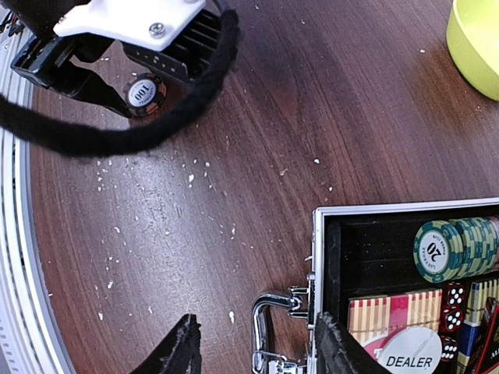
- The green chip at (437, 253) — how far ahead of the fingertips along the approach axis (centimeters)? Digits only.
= 4.2
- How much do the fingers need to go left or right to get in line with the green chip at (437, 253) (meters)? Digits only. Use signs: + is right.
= 0.111
